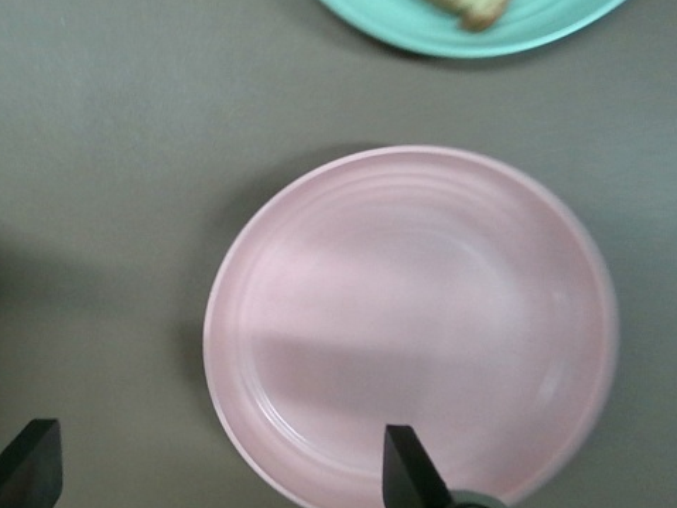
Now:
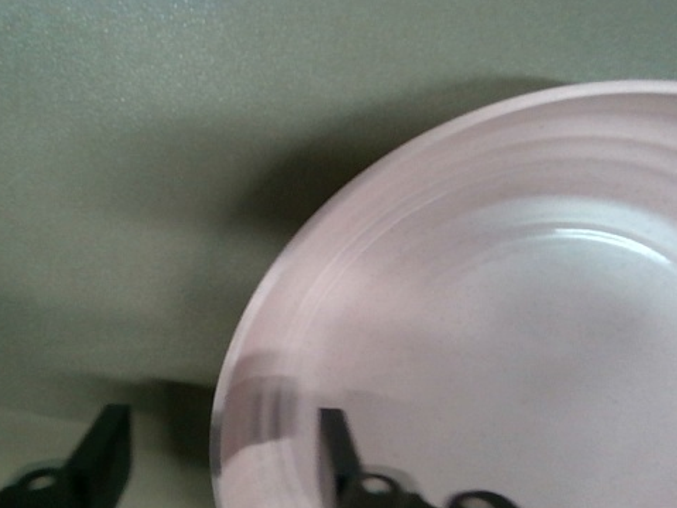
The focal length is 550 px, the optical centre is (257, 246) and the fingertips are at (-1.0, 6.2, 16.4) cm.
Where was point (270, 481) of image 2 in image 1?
[238, 386]
